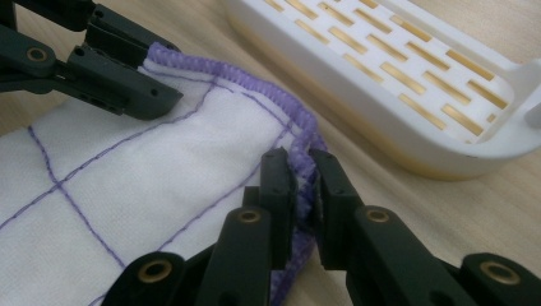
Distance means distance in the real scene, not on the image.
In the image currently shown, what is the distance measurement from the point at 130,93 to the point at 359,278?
3.43 inches

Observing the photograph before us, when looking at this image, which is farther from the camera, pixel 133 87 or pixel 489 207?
pixel 489 207

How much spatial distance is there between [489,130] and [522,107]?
0.013 metres

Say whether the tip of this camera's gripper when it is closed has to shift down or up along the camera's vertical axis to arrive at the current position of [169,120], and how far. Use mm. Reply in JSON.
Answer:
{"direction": "up", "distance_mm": 20}

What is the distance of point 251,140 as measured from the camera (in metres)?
0.100

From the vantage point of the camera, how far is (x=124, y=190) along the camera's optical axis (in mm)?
97

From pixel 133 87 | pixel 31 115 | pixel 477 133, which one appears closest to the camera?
pixel 133 87

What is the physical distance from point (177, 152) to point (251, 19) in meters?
0.076

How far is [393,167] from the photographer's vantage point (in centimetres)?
12.0

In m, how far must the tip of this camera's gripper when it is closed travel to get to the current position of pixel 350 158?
0.029

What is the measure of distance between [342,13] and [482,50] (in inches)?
2.61

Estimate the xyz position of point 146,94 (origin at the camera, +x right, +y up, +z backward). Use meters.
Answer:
(-0.041, 0.019, -0.091)

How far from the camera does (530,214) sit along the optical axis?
0.110 m

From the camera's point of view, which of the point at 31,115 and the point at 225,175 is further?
the point at 31,115

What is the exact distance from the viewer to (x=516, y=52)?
140 mm

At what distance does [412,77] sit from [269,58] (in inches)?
2.74

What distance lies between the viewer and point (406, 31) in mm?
134

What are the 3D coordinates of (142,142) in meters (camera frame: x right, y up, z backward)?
(-0.049, 0.004, -0.107)

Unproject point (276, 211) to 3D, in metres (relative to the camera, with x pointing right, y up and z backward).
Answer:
(0.002, -0.015, -0.071)

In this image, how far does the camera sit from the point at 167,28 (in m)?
0.159

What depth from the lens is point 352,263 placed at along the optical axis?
71 millimetres

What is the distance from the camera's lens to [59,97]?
144mm

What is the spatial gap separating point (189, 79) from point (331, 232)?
0.078 metres

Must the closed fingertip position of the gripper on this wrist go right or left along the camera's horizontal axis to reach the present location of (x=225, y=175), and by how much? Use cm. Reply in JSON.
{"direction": "left", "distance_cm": 2.5}

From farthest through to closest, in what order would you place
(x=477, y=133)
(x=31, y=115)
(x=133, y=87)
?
1. (x=31, y=115)
2. (x=477, y=133)
3. (x=133, y=87)

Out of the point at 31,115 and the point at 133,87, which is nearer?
the point at 133,87

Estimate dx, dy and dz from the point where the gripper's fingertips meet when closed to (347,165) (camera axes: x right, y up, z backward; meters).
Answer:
(0.025, 0.001, -0.009)
